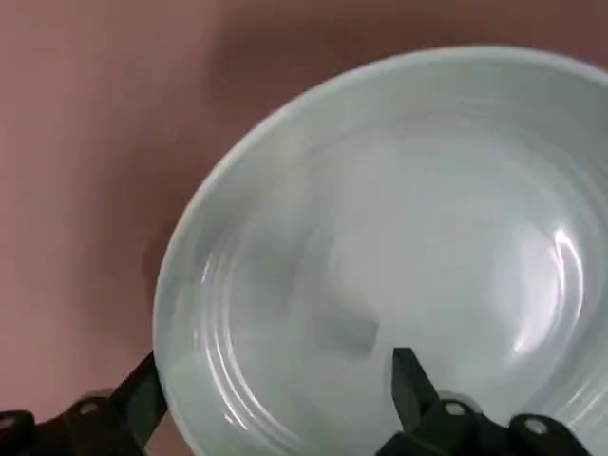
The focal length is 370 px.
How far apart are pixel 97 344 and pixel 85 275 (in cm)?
3.3

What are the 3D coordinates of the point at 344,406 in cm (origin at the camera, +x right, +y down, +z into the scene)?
(1.6, 7.3, 15.6)

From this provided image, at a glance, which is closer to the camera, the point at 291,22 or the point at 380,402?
the point at 291,22

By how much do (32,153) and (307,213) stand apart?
105 mm

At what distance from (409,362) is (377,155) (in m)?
0.072

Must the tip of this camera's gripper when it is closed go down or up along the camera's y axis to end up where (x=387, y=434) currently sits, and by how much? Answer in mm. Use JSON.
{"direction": "down", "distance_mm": 36}

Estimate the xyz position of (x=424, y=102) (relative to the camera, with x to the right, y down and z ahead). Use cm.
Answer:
(3.7, -4.2, 11.6)

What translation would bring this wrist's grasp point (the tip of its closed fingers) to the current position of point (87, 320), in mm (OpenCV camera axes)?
(-86, -13, 2)

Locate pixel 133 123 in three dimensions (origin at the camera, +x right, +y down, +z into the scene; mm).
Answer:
(-63, -40, 134)

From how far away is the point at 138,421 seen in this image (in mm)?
109

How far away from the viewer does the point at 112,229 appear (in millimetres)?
146

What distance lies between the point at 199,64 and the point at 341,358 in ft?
0.411

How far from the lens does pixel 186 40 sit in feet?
0.414

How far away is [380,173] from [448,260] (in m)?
0.045

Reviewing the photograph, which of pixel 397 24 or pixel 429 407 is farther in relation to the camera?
pixel 397 24

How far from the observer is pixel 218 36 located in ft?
0.413

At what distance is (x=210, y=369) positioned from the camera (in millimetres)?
140

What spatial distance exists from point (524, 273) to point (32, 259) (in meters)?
0.199

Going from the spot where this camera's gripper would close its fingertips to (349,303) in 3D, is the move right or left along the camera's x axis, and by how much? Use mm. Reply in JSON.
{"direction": "right", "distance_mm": 26}

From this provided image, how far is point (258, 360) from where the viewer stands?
5.82 inches

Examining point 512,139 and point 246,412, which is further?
point 246,412

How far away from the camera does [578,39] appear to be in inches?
5.07

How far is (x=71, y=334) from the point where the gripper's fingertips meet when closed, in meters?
0.095

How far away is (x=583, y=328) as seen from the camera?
148 millimetres

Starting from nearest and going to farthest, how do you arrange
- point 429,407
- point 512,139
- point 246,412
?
1. point 429,407
2. point 512,139
3. point 246,412

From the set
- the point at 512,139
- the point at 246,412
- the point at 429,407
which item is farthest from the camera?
the point at 246,412

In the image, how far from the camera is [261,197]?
130 millimetres
